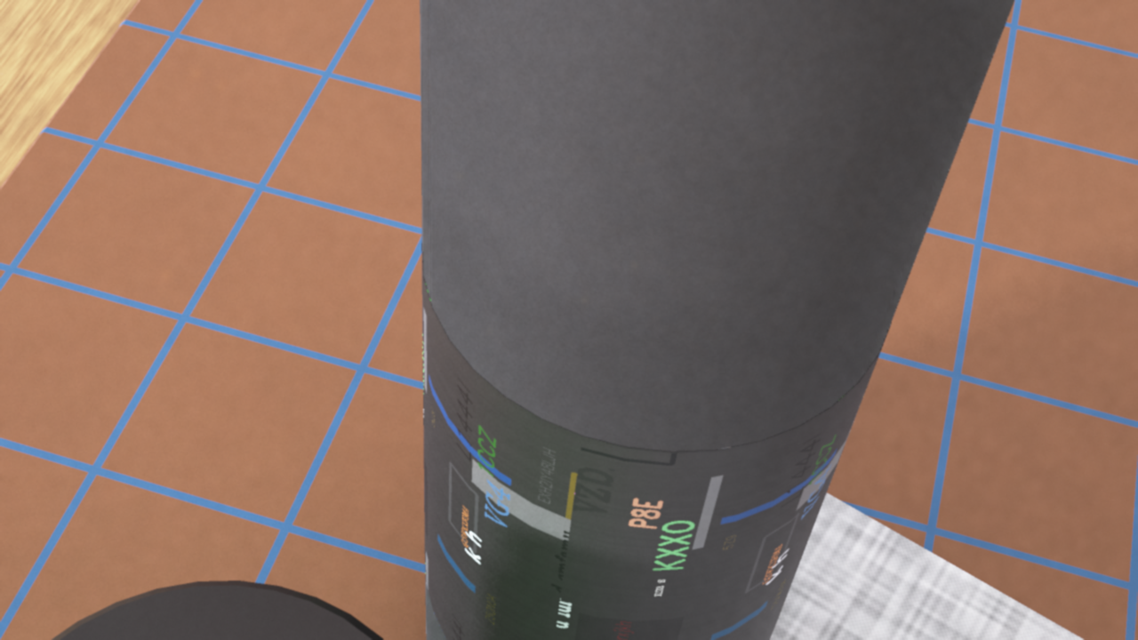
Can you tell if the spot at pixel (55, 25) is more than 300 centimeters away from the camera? No
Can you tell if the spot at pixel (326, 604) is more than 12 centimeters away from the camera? Yes
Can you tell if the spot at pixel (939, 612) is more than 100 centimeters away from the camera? No
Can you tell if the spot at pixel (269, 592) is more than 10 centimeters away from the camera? Yes
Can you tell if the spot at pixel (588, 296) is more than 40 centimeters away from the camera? No
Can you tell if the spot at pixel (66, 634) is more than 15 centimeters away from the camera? Yes
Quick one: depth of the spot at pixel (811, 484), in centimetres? 28.7 centimeters
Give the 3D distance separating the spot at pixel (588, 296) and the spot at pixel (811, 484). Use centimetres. 8.1 centimeters
